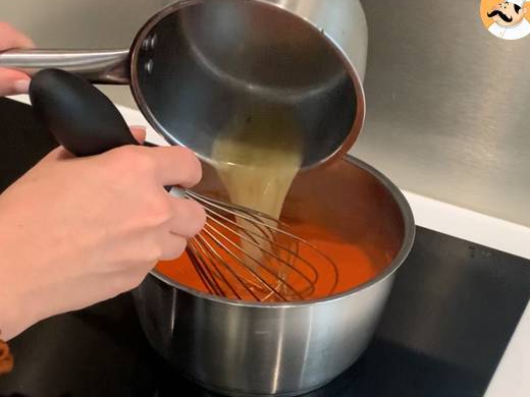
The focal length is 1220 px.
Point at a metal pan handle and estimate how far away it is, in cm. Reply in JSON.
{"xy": [64, 61], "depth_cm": 77.2}
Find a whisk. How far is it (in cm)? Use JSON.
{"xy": [228, 228], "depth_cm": 84.4}
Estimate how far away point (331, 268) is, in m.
0.913
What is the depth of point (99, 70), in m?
0.788
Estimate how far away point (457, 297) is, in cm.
89.9
